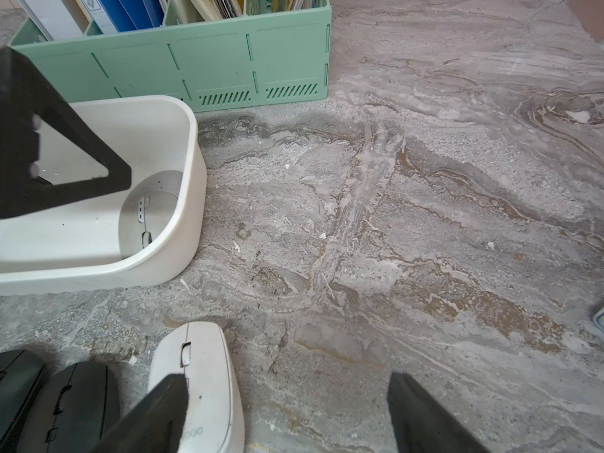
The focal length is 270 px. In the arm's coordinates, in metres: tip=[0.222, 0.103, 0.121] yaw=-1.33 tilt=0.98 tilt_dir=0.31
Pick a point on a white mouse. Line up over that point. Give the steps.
White mouse: at (208, 372)
Spot straight below the gripper: (314, 394)
Offset right in the image ≈ -0.071 m
Offset up in the image ≈ 0.011 m
Image right, in the arm's axes = (cos(yaw), sin(yaw)) = (cos(-1.33), sin(-1.33)) = (0.238, -0.971)
Image up, in the arm's axes = (-sin(yaw), cos(yaw)) = (0.971, 0.238)
Move = offset right × image right + offset up × image up = -0.071 × (0.238, -0.971) + 0.011 × (0.971, 0.238) = (-0.006, 0.072) m
New position = tip + move = (0.222, 0.103) + (-0.006, 0.072) = (0.216, 0.175) m
Distance to move = √((-0.006)² + 0.072²) = 0.072 m
Lined up before moving (within 0.02 m)? 0.072 ≥ 0.02, so no
